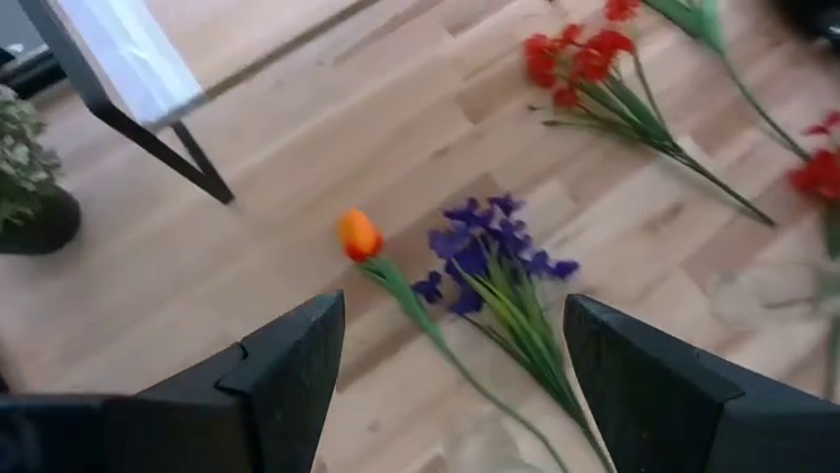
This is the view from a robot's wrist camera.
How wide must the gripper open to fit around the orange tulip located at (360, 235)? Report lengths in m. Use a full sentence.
The width of the orange tulip located at (360, 235) is 0.031 m.
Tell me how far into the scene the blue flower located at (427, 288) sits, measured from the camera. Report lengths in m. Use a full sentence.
From where the picture was taken, the blue flower located at (427, 288) is about 0.385 m away.
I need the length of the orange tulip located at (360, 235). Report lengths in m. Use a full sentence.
The actual length of the orange tulip located at (360, 235) is close to 0.044 m.
